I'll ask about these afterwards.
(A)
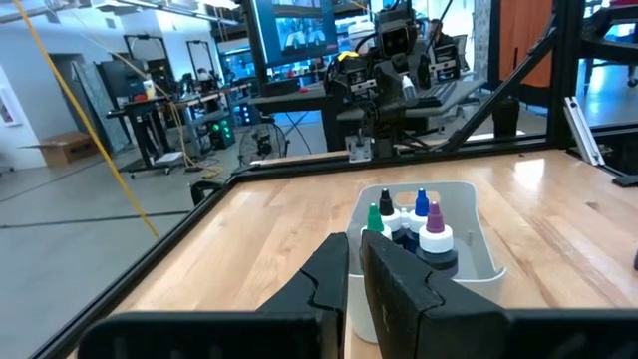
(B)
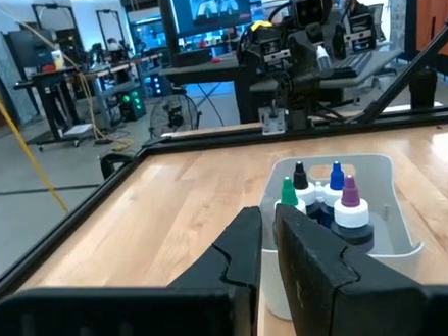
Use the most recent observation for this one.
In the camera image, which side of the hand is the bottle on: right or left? right
